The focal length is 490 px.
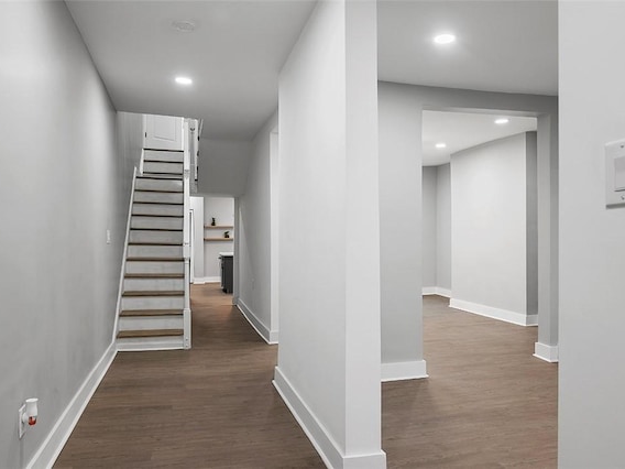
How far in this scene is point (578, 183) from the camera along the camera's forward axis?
0.99 m

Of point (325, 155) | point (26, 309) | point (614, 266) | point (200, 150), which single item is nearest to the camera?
point (614, 266)

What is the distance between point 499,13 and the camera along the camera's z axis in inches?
113

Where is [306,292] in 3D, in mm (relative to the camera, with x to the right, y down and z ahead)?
(-37, 355, 3006)

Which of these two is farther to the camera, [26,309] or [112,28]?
[112,28]

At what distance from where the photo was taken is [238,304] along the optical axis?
823 centimetres

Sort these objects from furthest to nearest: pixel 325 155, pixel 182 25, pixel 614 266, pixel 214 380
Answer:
pixel 214 380
pixel 182 25
pixel 325 155
pixel 614 266

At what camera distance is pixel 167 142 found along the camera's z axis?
8984mm

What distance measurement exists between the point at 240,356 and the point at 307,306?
213 cm

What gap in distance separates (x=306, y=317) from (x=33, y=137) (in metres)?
1.74

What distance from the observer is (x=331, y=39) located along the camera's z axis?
2.48 meters

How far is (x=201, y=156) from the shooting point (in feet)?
23.4

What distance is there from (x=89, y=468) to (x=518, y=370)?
136 inches

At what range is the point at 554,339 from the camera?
15.2 ft

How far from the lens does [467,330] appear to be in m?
6.13

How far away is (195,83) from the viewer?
426cm

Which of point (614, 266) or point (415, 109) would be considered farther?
point (415, 109)

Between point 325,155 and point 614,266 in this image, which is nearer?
point 614,266

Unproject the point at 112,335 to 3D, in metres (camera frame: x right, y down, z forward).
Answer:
(-2.02, 1.02, 4.98)

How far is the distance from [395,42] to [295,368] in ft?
7.52

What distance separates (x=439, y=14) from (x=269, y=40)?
111cm

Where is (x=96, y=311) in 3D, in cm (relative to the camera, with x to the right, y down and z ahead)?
(-175, 62, 400)

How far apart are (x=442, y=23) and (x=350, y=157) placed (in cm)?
134
